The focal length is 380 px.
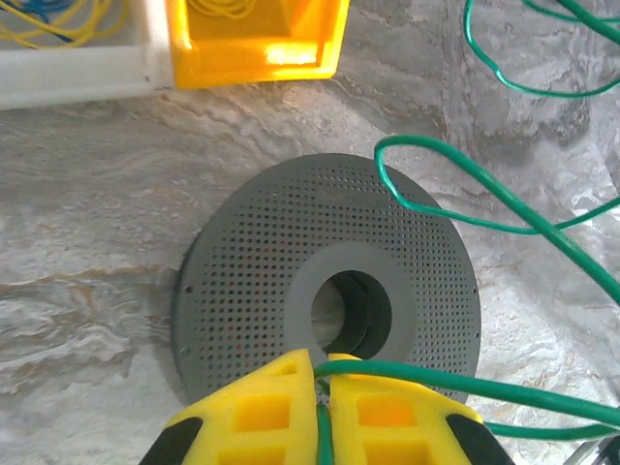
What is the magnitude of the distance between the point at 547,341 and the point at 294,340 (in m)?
0.305

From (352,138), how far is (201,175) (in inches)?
5.15

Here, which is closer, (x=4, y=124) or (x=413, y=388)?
(x=413, y=388)

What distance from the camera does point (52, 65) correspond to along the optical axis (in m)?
0.203

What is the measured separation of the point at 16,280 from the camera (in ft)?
0.711

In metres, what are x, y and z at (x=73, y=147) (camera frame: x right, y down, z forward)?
(-0.153, -0.054, 0.239)

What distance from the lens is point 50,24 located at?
8.77 inches

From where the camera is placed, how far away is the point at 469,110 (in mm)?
386

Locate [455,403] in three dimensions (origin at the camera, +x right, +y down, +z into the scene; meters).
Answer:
(0.025, 0.030, 0.067)

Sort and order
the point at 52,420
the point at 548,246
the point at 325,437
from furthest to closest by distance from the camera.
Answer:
1. the point at 548,246
2. the point at 52,420
3. the point at 325,437

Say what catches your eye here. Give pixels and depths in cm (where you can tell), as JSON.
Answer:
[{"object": "black spool", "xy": [242, 271], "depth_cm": 20.2}, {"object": "desk", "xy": [87, 242], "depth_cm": 23.4}, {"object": "green wire", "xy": [504, 389]}]

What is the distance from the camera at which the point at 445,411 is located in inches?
2.55

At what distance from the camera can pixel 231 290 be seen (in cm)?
19.8

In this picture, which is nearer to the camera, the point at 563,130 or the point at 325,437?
the point at 325,437

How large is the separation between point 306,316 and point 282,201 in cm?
6.6

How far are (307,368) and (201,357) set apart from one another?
12.4cm

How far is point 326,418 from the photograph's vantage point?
6.5 centimetres

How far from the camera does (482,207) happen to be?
1.221 feet
